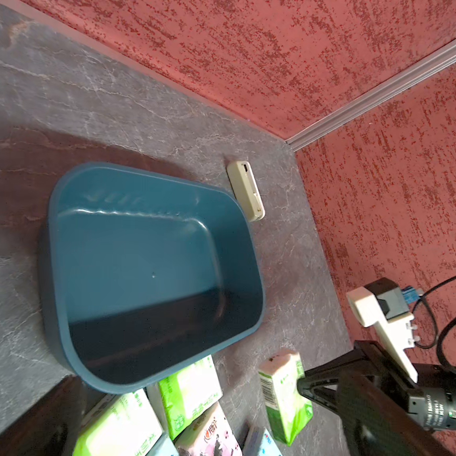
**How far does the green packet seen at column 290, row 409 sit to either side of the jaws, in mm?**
Right: 83 millimeters.

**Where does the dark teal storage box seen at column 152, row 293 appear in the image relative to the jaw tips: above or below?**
Above.

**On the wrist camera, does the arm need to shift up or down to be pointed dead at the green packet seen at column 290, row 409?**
Down.

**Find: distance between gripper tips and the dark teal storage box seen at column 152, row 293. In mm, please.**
204 millimeters.

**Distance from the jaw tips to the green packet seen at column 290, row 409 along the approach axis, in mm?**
113 millimeters.

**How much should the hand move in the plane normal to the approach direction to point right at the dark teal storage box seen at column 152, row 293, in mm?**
Left: 64 millimeters and down: 94 millimeters.

